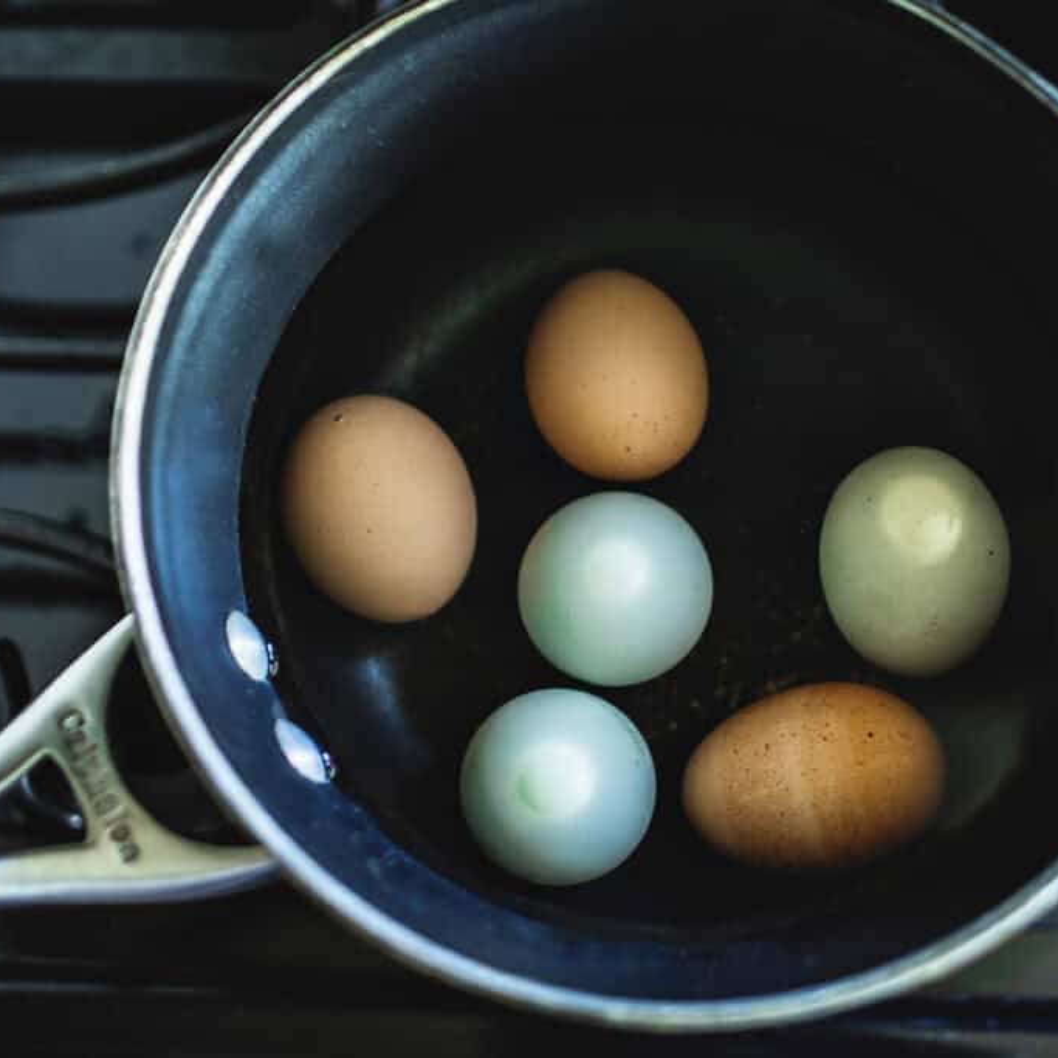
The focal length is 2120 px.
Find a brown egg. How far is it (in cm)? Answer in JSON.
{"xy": [814, 779], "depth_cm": 46.0}
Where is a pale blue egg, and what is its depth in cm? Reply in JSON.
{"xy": [556, 787], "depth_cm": 46.1}
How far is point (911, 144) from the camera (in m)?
0.49
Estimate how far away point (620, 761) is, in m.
0.47
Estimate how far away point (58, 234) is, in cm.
51.2
